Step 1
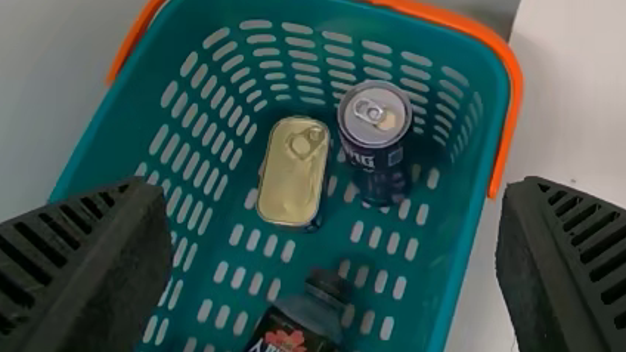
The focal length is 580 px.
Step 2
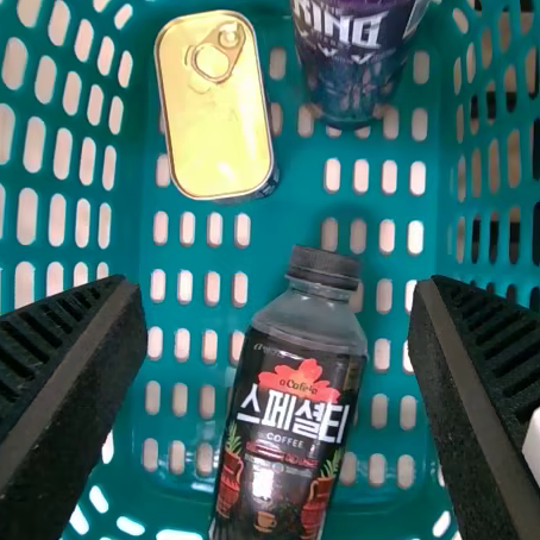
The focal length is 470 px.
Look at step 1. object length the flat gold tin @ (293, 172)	10.3 centimetres
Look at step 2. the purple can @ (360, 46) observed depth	17.5 centimetres
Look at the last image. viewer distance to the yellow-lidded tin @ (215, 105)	24.7 centimetres
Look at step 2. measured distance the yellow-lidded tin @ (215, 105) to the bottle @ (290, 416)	16.5 centimetres
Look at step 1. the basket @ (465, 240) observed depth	33.1 centimetres
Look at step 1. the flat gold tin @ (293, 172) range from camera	51.8 centimetres
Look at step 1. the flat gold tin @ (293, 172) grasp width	5.8 centimetres
